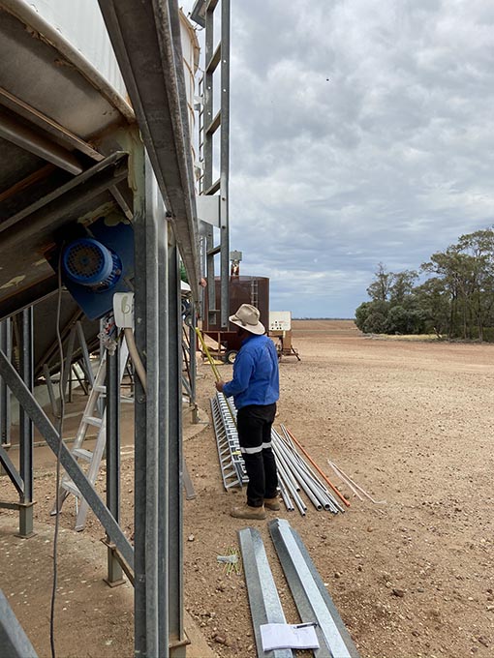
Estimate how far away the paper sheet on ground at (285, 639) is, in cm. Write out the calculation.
Endpoints: (260, 638), (317, 635)
Actual size ~ 32.0 cm
Size in the image = sqrt((317 - 260)**2 + (638 - 635)**2) = 57 px
Focal length ~ 480 px
Depth = focal length * actual size / size in the image = 480 * 32.0 / 57 = 269.5 cm
